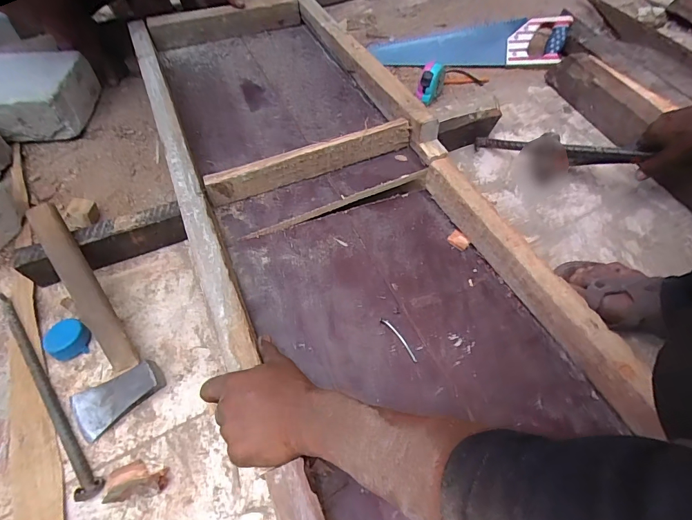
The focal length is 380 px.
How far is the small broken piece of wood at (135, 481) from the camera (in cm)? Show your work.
Endpoints: (105, 486), (168, 471)
Real size: about 7.7 cm
Apparent size = sqrt((168 - 105)^2 + (486 - 471)^2) = 65 px
Depth = focal length * real size / apparent size = 380 * 7.7 / 65 = 45.0 cm
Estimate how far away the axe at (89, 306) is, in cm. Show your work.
Endpoints: (28, 209), (149, 397)
Real size: about 31.0 cm
Apparent size = sqrt((149 - 28)^2 + (397 - 209)^2) = 224 px
Depth = focal length * real size / apparent size = 380 * 31.0 / 224 = 52.6 cm
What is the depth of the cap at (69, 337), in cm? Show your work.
Endpoints: (42, 339), (91, 339)
Real size: about 6.9 cm
Apparent size = 91 - 42 = 49 px
Depth = focal length * real size / apparent size = 380 * 6.9 / 49 = 53.5 cm
